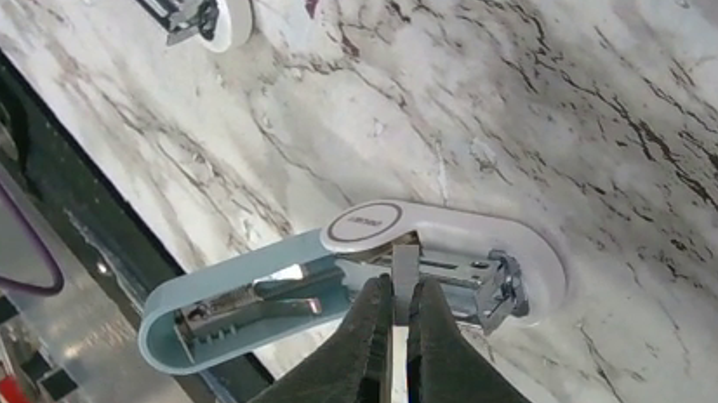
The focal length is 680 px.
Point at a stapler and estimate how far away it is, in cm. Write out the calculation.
Pixel: (496, 268)
Endpoints: (144, 306), (552, 250)
Apparent size = √((552 − 144)² + (306 − 250)²) = 412 px
Real size ≈ 10.8 cm
Depth = focal length × real size ÷ apparent size = 680 × 10.8 ÷ 412 = 17.8 cm
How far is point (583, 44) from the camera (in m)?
0.131
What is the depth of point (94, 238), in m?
0.422
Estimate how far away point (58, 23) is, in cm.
29.7
